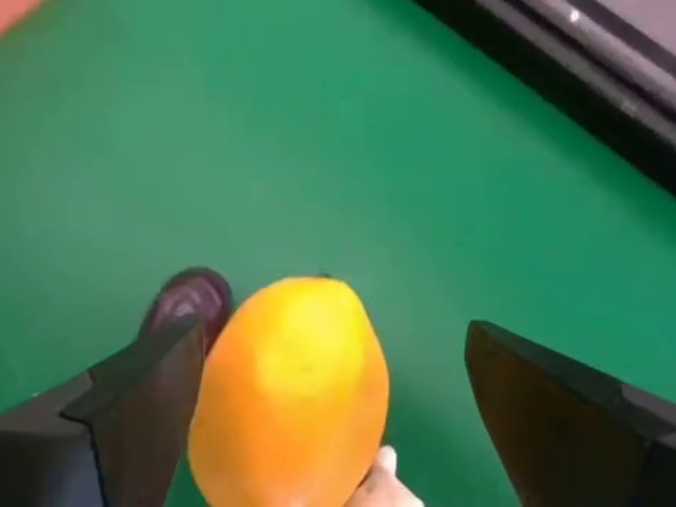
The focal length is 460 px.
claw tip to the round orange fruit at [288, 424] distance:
2.4 cm
